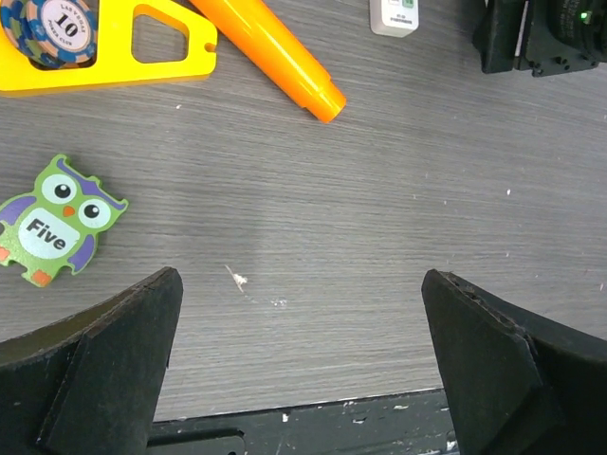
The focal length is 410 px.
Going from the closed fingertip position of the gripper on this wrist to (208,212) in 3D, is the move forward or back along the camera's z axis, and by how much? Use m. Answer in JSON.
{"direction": "forward", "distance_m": 0.141}

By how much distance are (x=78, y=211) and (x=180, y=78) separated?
106mm

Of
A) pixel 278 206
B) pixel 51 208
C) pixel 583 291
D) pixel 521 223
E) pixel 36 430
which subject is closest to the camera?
pixel 36 430

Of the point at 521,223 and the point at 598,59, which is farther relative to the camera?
the point at 521,223

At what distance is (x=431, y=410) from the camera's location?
1.216ft

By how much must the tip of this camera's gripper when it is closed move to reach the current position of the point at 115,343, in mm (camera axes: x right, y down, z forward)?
(-46, 8, -53)

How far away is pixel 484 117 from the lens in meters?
0.38

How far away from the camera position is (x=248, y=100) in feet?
0.97

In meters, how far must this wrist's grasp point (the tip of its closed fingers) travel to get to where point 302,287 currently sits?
0.17

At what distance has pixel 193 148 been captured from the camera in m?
0.28

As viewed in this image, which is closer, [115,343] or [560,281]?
[115,343]

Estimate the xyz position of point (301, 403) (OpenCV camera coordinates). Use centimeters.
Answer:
(-0.2, 13.9, 32.3)

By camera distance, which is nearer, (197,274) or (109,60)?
(109,60)

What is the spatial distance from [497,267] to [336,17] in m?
0.27

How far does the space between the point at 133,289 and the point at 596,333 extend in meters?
0.53

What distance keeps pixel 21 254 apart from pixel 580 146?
51.6 cm

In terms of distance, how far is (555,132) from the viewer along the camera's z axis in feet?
1.37

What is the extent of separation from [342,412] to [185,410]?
127mm

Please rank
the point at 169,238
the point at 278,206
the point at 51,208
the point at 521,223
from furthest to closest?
the point at 521,223, the point at 278,206, the point at 169,238, the point at 51,208

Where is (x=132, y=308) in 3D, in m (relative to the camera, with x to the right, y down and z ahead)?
(-0.044, 0.021, 0.106)

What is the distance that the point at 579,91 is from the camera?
0.43 m

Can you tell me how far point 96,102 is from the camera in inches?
10.29

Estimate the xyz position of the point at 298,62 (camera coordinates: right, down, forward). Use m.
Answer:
(-0.003, -0.112, 0.278)

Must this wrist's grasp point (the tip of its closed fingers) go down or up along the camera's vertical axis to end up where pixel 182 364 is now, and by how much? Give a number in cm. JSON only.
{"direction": "down", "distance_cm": 7.7}

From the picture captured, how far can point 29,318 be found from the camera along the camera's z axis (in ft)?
0.83

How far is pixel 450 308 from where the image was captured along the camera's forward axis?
4.78 inches

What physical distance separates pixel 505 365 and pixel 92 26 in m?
0.28
